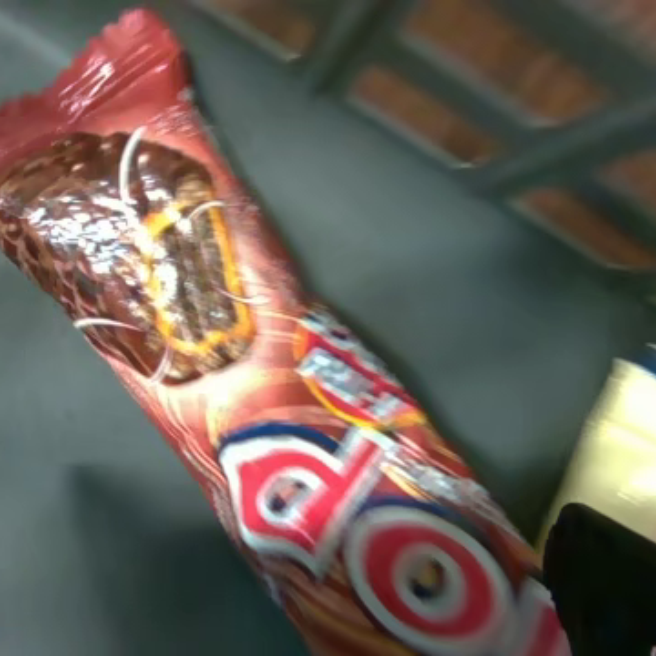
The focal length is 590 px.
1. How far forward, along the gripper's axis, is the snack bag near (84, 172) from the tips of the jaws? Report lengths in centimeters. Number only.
4.7
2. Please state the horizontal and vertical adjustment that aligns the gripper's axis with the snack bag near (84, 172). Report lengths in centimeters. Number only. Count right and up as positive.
-3.4, 4.9
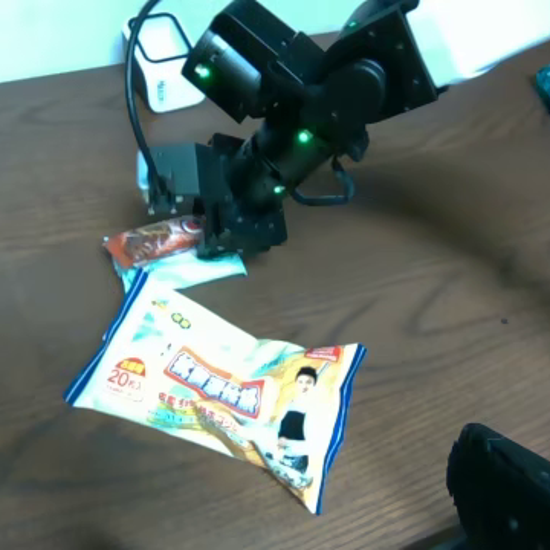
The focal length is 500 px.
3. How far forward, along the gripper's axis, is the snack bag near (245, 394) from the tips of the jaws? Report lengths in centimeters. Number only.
24.4
